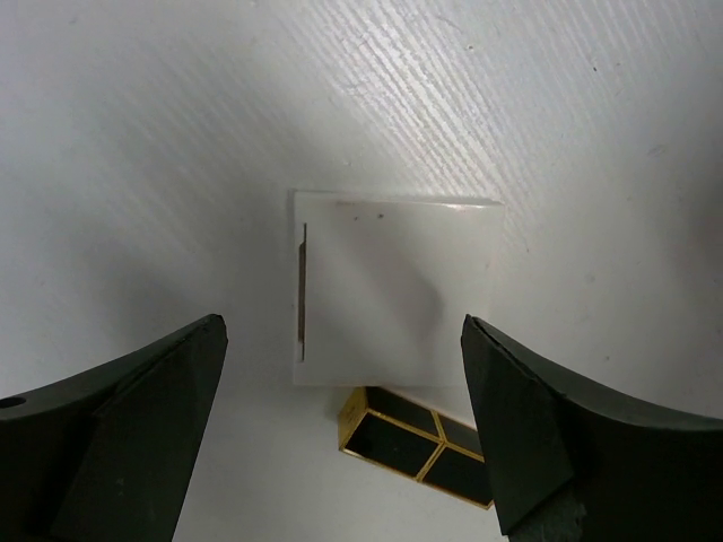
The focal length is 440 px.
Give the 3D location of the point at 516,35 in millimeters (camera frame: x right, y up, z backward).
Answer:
(54, 84, -152)

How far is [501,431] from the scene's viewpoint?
0.110 m

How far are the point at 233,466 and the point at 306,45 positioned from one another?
0.178 m

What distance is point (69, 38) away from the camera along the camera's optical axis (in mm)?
144

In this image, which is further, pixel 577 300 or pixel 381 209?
pixel 577 300

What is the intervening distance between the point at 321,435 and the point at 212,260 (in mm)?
92

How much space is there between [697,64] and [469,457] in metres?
0.172

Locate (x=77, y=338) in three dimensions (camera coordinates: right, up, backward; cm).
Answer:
(-11.5, -2.4, -17.7)

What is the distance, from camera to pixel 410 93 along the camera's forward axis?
0.156m

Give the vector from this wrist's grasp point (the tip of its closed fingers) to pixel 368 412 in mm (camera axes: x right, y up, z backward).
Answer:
(9, -36, -23)

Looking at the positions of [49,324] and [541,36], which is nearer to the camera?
[541,36]

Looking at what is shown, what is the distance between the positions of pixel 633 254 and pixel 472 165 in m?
0.079

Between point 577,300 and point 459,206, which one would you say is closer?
point 459,206

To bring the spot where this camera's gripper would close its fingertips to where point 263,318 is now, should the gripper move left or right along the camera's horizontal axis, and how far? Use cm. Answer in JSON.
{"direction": "left", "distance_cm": 3.3}

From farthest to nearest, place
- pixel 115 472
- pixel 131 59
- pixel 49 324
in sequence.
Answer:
pixel 49 324 > pixel 131 59 > pixel 115 472

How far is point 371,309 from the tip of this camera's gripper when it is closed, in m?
0.024

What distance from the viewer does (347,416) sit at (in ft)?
0.612

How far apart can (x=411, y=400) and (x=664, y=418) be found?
0.134 m

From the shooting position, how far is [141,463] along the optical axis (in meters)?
0.093

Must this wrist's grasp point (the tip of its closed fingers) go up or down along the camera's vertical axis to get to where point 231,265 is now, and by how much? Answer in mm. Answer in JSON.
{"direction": "up", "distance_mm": 21}

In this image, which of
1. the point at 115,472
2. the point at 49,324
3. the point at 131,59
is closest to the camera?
the point at 115,472

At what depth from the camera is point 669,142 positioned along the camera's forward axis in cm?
16.7

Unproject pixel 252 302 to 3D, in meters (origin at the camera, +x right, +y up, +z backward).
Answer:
(-0.044, -0.010, -0.177)

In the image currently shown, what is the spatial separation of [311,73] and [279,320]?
0.306ft

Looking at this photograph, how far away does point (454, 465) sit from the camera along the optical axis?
0.183 metres

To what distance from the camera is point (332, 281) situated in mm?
166

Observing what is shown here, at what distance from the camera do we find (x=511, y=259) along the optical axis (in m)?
0.178
